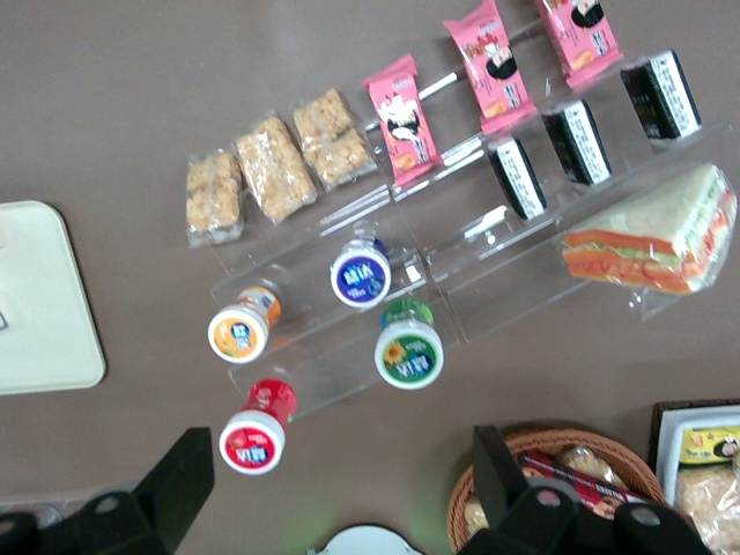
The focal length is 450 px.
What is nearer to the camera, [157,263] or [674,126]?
[674,126]

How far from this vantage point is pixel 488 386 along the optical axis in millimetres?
618

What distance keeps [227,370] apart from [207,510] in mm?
250

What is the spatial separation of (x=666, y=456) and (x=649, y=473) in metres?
0.043

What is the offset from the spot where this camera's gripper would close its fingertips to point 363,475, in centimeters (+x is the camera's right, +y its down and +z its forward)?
(-0.7, 24.3, 51.0)

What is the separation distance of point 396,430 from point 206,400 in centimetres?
27.7

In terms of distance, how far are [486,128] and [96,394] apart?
25.38 inches

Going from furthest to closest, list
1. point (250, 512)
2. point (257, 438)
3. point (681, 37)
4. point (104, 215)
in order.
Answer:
point (250, 512) > point (104, 215) > point (681, 37) > point (257, 438)

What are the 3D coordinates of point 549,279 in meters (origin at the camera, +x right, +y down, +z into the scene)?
(0.225, 0.001, 0.574)

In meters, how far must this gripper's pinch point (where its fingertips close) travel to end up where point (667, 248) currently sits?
0.273

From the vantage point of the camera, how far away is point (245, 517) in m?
0.694

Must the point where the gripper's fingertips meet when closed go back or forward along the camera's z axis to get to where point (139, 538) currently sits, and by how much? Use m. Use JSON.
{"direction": "back", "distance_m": 0.074}

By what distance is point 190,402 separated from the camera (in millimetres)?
642

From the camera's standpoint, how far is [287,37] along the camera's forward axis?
51.1 cm

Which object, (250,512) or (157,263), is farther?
(250,512)

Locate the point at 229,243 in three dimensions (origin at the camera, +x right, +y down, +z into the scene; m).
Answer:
(-0.189, -0.045, 0.577)

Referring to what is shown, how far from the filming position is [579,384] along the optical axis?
0.611 m

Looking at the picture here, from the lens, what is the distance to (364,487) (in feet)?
2.198

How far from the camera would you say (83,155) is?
1.825 feet

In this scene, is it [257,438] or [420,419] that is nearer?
[257,438]

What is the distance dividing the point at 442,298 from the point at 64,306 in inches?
20.36

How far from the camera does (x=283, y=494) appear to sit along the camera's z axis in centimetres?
68.0

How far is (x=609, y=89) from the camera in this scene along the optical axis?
0.501 m

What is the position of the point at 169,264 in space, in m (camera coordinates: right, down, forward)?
(-0.273, -0.019, 0.589)

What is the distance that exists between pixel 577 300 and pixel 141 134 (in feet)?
1.940

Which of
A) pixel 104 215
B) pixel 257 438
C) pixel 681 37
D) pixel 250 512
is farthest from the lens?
pixel 250 512

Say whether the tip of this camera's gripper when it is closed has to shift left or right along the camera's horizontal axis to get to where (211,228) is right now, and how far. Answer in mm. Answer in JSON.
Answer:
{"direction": "left", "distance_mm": 179}
